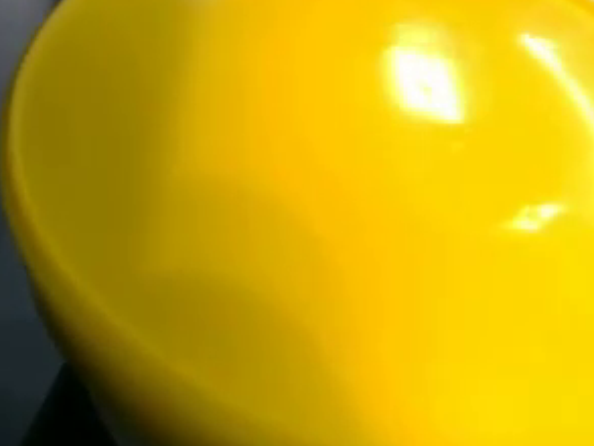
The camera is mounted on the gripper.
The distance between the lens and the point at (21,376) is 236 mm.
The range from the camera to the point at (23,384) is 234 mm.
Measured from the camera, the point at (1,323) is 248 mm away.
Taking depth into account, the point at (1,323) and the point at (25,329) are 10 mm apart.
The segment joining the point at (21,376) and the point at (23,384) has a length of 3 mm.
The camera is separated from the point at (25,329) by 249 mm.
